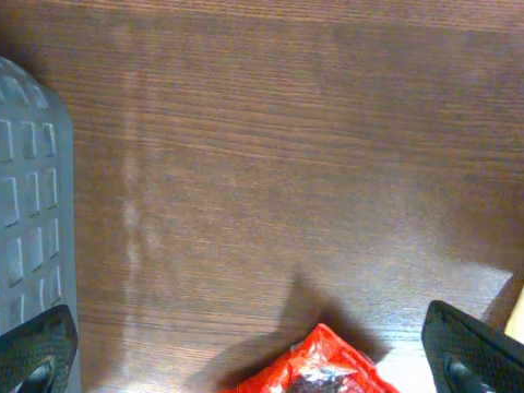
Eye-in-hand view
What's the camera depth reading for the red bag located at <322, 365> in millimetres? Digits only.
276
To aim at the red bag located at <322, 365>, where should the TCP go, across and up or down in millimetres? Digits only. Count left and up as positive.
(-55, -167)
